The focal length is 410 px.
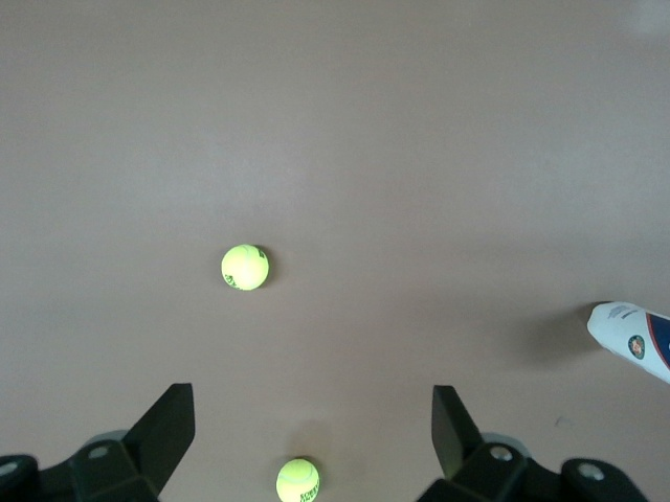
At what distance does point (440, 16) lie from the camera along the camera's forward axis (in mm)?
576

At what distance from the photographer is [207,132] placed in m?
0.618

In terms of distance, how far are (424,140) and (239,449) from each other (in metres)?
0.583

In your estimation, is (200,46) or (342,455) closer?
(200,46)

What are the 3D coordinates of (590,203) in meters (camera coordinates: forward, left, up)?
(0.594, -0.373, 0.077)

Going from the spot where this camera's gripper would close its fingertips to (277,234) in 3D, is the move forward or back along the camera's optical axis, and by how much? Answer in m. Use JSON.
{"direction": "forward", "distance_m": 0.466}

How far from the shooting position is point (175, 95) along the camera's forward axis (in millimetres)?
614

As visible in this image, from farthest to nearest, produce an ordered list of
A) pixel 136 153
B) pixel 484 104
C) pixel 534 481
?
pixel 136 153 → pixel 484 104 → pixel 534 481

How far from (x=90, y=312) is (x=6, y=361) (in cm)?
17.9

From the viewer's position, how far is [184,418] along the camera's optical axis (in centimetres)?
14.6

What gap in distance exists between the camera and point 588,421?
0.634 meters

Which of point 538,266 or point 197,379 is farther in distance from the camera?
point 197,379

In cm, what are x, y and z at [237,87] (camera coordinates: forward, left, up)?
(60.7, 15.2, 25.3)

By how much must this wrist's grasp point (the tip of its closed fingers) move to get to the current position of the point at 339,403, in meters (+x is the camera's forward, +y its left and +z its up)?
(0.493, -0.013, -0.178)

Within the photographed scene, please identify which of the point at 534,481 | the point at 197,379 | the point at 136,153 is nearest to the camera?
the point at 534,481

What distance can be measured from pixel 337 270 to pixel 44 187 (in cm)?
48.8

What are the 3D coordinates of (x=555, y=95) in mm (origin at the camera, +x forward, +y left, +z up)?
(579, -313, 230)

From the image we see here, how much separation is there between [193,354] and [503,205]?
542 mm

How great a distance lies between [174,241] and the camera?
2.106 ft

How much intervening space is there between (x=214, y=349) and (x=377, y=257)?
0.305 meters

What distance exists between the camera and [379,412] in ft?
2.148

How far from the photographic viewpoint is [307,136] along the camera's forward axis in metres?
0.609

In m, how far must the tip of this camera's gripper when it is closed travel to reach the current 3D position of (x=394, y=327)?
0.484

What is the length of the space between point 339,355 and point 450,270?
21.9 cm

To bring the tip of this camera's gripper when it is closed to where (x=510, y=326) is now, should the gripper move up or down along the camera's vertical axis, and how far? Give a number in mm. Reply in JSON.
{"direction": "down", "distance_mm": 48}

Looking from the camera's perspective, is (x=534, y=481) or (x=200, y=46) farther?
(x=200, y=46)

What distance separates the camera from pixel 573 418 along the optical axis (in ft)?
2.083
